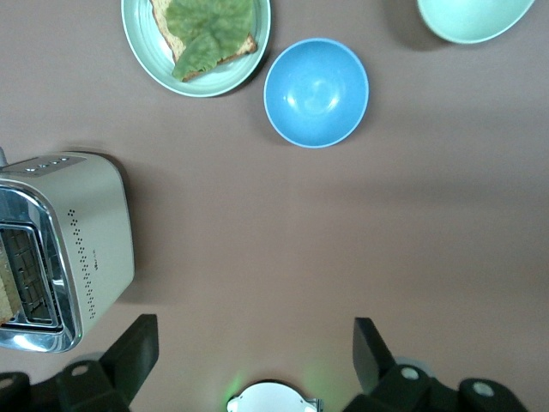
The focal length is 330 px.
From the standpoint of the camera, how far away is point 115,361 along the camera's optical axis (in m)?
0.12

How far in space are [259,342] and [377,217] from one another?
335mm

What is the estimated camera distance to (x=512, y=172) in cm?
49.2

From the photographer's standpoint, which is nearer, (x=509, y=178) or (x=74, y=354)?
(x=509, y=178)

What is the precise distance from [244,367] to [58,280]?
0.41m

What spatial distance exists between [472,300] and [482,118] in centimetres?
31.1

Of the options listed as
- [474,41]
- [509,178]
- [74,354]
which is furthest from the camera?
[74,354]

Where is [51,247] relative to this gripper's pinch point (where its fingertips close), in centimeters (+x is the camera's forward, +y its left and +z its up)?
(23.5, 26.2, 1.6)

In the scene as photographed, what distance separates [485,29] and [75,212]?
0.56 meters

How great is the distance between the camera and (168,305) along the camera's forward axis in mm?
635

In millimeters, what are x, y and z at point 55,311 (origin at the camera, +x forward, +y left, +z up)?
(442, 298, -136)

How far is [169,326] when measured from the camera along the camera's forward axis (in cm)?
65.3

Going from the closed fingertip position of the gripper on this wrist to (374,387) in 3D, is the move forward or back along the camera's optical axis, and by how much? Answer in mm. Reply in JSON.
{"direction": "back", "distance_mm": 60}

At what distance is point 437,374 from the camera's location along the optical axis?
63.9 centimetres

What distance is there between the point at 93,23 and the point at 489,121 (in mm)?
579

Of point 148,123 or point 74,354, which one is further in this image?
point 74,354

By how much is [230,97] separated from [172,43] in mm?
103

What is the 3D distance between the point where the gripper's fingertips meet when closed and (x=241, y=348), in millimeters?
540

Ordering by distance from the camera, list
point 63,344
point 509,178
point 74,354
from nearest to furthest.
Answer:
1. point 63,344
2. point 509,178
3. point 74,354

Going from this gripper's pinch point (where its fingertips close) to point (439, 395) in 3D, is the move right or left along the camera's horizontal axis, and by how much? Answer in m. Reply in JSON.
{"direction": "right", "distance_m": 0.060}

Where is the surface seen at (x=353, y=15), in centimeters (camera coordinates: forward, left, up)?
(44.0, -10.2, 25.9)

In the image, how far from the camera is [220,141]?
51.4cm

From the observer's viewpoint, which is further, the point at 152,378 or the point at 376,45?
the point at 152,378

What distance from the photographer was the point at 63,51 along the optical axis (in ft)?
1.59

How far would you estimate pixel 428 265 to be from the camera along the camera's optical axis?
1.832 feet

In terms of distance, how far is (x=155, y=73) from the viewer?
463 mm

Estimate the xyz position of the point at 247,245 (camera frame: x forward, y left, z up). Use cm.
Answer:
(57.4, 5.1, -6.2)
